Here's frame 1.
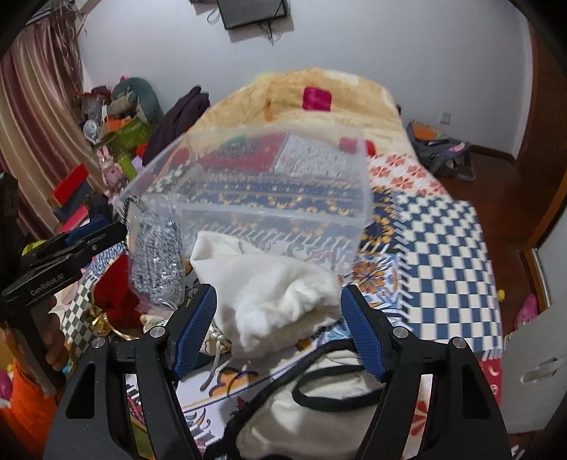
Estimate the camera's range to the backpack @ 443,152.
Looking through the camera, the backpack @ 443,152 is about 90.4 cm away.
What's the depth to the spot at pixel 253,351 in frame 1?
The depth of the spot at pixel 253,351 in frame 1 is 12.4 cm.
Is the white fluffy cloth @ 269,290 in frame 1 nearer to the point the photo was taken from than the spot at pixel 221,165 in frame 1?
Yes.
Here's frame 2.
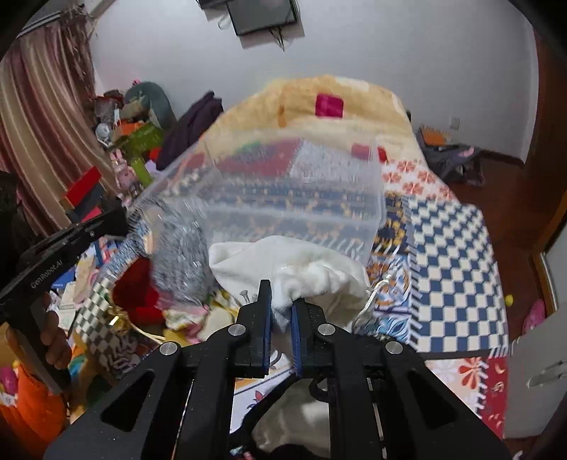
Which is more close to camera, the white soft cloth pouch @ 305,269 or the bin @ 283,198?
Of the white soft cloth pouch @ 305,269 and the bin @ 283,198, the shallower in depth is the white soft cloth pouch.
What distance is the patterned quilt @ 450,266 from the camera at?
The camera sees the patterned quilt @ 450,266 at a depth of 17.7 cm.
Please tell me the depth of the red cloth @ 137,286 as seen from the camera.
The z-distance from the camera to the red cloth @ 137,286 is 18.2 cm.
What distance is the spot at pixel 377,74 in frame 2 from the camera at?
The spot at pixel 377,74 in frame 2 lies at roughly 100.1 cm from the camera.
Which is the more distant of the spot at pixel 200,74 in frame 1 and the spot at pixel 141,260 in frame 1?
Comparing the spot at pixel 200,74 in frame 1 with the spot at pixel 141,260 in frame 1, the object at greater depth is the spot at pixel 200,74 in frame 1.
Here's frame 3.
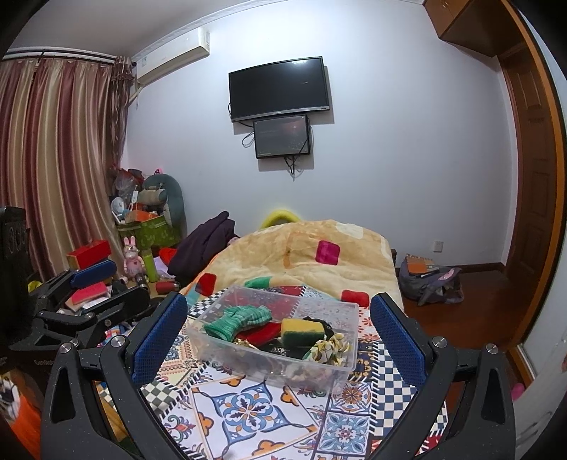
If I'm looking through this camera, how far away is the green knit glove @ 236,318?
Measured from the camera, the green knit glove @ 236,318 is 33.3 cm away.
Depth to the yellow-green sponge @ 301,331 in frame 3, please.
In camera coordinates, the yellow-green sponge @ 301,331 in frame 3 has a depth of 29.2 cm.
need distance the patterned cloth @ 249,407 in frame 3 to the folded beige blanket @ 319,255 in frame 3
The distance from the patterned cloth @ 249,407 in frame 3 to the folded beige blanket @ 319,255 in frame 3 is 60.4 cm.
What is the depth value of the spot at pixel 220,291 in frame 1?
The distance from the camera to the spot at pixel 220,291 in frame 1 is 13.6 cm.
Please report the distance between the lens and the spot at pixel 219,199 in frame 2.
The camera sees the spot at pixel 219,199 in frame 2 at a depth of 31.3 cm.
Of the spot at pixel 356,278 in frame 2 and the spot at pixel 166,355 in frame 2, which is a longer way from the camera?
As for the spot at pixel 356,278 in frame 2 and the spot at pixel 166,355 in frame 2, the farther away is the spot at pixel 356,278 in frame 2.
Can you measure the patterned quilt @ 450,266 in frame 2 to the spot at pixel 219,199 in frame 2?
The straight-line distance between the patterned quilt @ 450,266 in frame 2 and the spot at pixel 219,199 in frame 2 is 31.2 cm.
